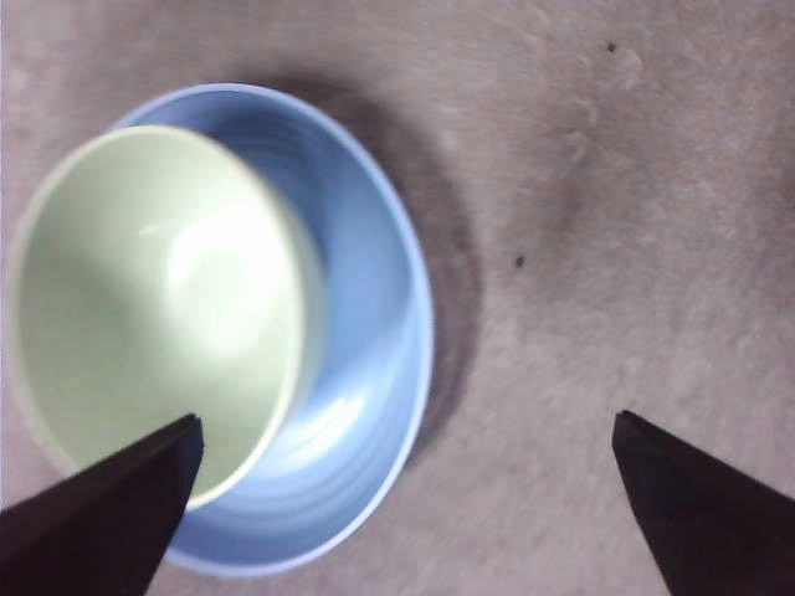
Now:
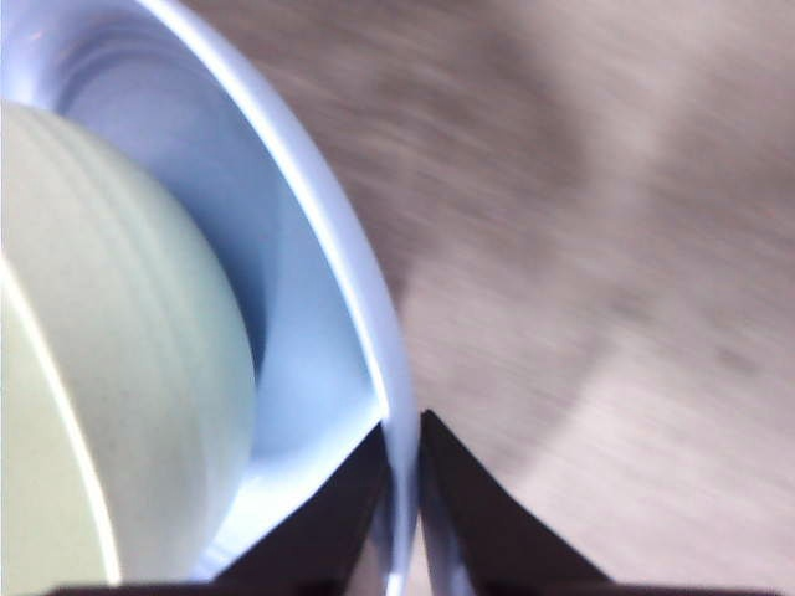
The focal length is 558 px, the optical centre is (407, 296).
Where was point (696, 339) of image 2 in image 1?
[491, 251]
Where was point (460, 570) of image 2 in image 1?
on the gripper
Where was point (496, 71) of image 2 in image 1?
[363, 119]
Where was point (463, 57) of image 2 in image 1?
[345, 114]
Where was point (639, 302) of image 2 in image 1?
[458, 236]
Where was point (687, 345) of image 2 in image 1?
[487, 256]
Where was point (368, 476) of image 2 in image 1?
on the gripper
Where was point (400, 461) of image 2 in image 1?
moved
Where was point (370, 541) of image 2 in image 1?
on the gripper
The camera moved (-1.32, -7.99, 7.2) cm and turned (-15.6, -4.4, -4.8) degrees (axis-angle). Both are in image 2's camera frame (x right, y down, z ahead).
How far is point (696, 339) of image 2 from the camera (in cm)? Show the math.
Match in image 1: (491, 251)
Lens distortion: small
With the camera's turn undone = (491, 251) rotated by (15.6, 4.4, 4.8) degrees = (553, 99)
Disparity in y = 99 − 339 = -240 px
Pixels from centre = 99 − 296 = -197 px
Depth = (focal length × move down − pixels from centre × move ahead) / disparity = (558 × (-7.99) − (-197) × 7.2) / (-240) = (-4458.42 − (-1418.4)) / (-240) = -3040.02 / (-240) = 12.7 cm
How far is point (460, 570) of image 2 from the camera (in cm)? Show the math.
Match in image 1: it moves with the camera, so can't triangulate
Estimated depth ≈ 7.6 cm
